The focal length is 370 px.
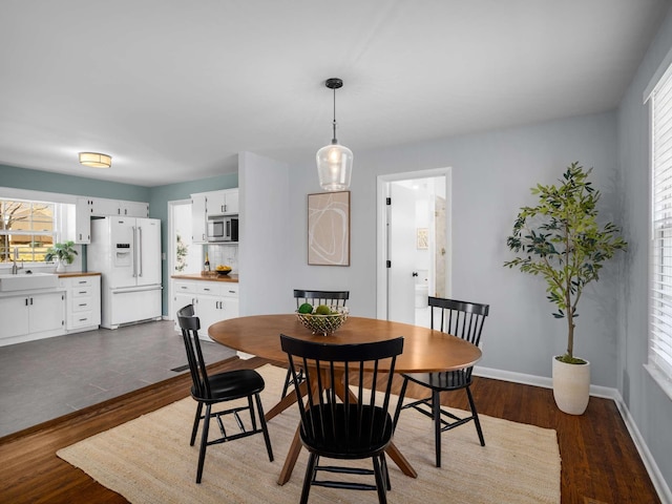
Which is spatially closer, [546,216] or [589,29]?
[589,29]

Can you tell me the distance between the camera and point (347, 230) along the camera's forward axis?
181 inches

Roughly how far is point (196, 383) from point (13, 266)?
505 centimetres

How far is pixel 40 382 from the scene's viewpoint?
3543 millimetres

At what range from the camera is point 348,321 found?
2688 millimetres

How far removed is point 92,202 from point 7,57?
4.33 m

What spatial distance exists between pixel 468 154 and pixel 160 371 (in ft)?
12.8

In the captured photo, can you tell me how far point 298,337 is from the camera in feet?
7.26

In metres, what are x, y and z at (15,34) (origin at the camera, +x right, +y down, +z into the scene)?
(-1.76, -1.20, 2.05)

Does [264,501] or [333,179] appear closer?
[264,501]

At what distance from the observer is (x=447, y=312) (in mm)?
4359

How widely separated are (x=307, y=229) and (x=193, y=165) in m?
1.90

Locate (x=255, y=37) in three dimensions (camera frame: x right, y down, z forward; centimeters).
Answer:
(-45, -120, 209)

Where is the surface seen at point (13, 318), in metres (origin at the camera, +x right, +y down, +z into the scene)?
(-4.27, 0.88, 4.94)

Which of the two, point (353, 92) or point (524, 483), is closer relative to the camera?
point (524, 483)

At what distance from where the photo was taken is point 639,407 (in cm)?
244

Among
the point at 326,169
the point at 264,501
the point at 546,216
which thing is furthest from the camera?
the point at 546,216

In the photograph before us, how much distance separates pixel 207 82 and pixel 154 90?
1.51ft

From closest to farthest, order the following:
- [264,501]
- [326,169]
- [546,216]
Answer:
1. [264,501]
2. [326,169]
3. [546,216]

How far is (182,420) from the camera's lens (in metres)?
2.77

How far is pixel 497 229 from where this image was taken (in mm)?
3670

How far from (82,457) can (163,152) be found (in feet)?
11.2

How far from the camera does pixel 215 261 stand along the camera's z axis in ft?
20.8
